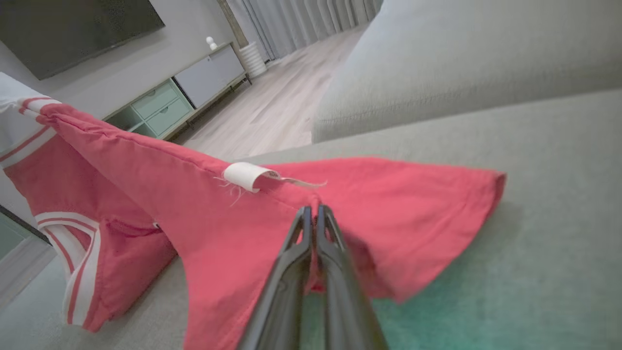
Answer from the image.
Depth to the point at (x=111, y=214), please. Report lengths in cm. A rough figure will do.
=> 22 cm from the camera.
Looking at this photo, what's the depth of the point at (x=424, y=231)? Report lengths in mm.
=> Depth: 122 mm.
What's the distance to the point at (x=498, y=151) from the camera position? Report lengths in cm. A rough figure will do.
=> 17 cm, roughly.
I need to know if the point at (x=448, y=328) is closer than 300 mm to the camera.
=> Yes
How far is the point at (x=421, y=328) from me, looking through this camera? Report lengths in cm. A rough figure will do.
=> The depth is 11 cm.
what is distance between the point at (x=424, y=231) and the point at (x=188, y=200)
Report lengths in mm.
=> I'd say 148 mm.
